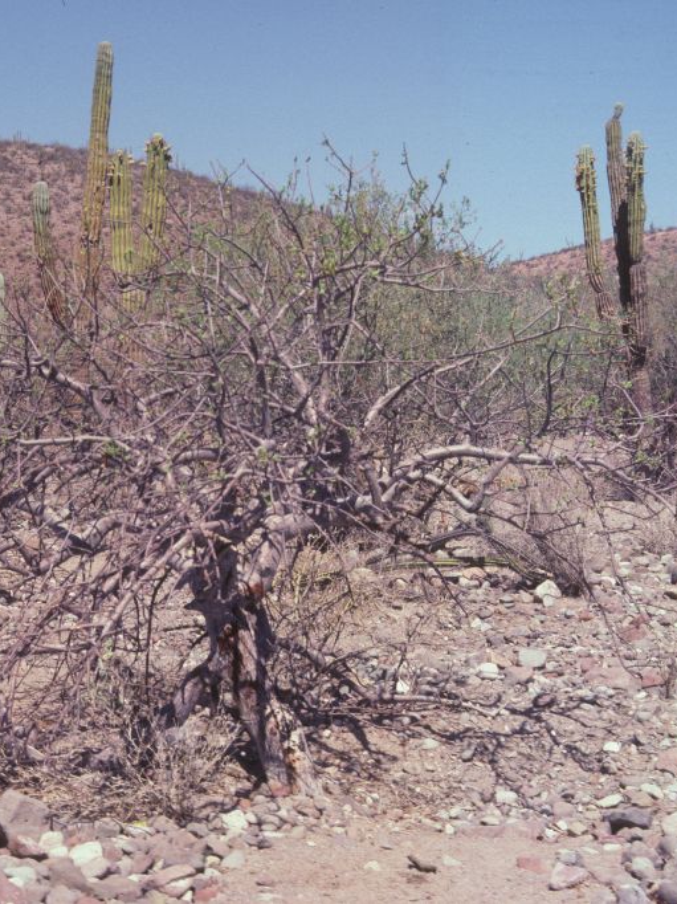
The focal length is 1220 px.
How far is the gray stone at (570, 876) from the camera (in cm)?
481.2
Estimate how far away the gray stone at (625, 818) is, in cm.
542.2
